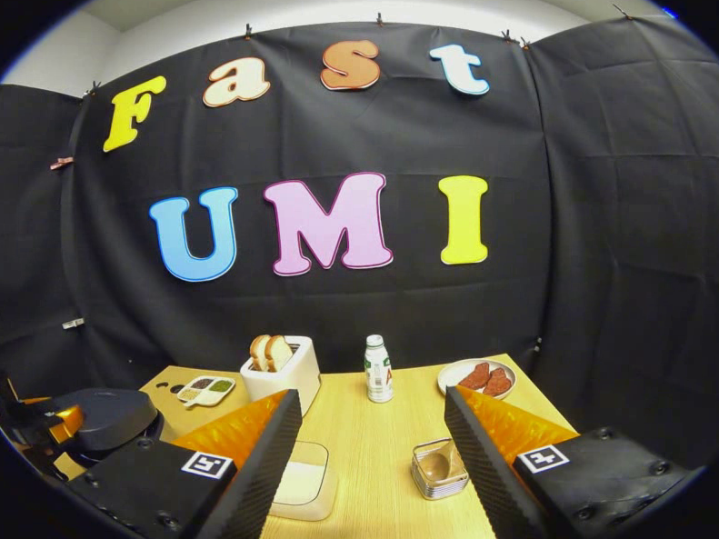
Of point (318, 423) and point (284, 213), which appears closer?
point (318, 423)

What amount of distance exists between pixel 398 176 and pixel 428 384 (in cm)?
67.1

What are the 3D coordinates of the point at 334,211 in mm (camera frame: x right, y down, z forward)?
(-72, -192, 840)

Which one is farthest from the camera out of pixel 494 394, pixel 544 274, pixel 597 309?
pixel 544 274

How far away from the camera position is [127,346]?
812mm

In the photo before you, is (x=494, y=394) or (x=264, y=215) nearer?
(x=494, y=394)

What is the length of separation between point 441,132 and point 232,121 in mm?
678

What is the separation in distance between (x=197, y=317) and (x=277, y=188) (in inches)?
21.56

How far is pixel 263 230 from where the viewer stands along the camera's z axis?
0.839 metres

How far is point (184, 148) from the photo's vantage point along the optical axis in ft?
2.521

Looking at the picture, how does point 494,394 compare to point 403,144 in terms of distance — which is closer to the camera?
point 494,394

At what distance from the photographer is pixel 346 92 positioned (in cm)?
78.0

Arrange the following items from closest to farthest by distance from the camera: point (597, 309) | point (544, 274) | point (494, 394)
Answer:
point (494, 394), point (597, 309), point (544, 274)

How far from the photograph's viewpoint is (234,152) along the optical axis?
31.12 inches

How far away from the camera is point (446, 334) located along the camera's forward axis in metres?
0.917

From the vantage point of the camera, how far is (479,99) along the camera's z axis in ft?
2.620

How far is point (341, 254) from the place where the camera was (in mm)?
863

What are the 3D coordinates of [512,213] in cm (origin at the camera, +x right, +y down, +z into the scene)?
(50.6, -21.0, 86.4)

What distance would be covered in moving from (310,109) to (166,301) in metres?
0.860

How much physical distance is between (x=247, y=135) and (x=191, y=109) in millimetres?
281

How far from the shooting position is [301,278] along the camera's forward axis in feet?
2.847

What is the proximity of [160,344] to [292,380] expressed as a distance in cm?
64.3

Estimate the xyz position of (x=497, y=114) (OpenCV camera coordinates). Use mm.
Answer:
(482, -617, 809)
